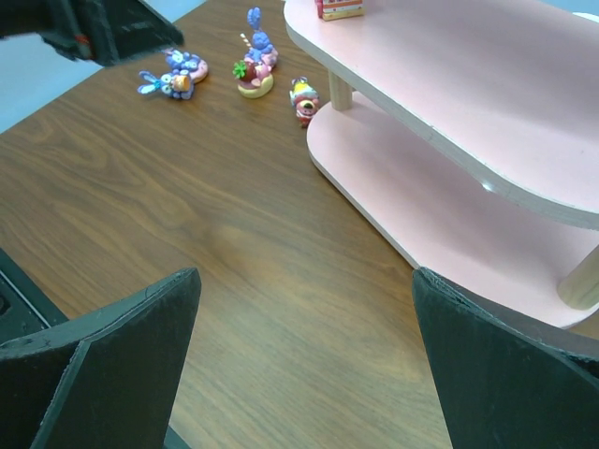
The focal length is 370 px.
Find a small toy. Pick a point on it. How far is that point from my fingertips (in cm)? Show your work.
Where the fingertips would meet: at (303, 274), depth ≈ 14.9 cm
Small toy: at (304, 97), depth ≈ 53.6 cm
Forward = object depth − fingertip depth = 53.6 − 14.9 = 38.7 cm
Right of the fingertips ≈ -0.2 cm
Down from the fingertips ≈ -21.1 cm
Straight-line distance = √(forward² + right² + down²) = √(38.7² + (-0.2)² + (-21.1)²) = 44.1 cm
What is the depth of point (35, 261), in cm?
46.7
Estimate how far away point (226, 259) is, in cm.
43.3
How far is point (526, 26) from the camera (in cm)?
29.0
